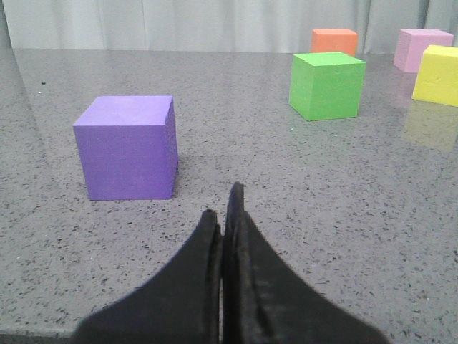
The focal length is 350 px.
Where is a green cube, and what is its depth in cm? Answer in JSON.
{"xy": [326, 79], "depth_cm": 37.4}
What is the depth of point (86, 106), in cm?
43.6
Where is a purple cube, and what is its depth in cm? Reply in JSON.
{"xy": [124, 132], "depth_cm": 23.3}
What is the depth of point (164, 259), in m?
0.20
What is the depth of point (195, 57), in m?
0.68
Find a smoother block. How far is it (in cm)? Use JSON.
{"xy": [436, 85], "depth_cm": 43.6}
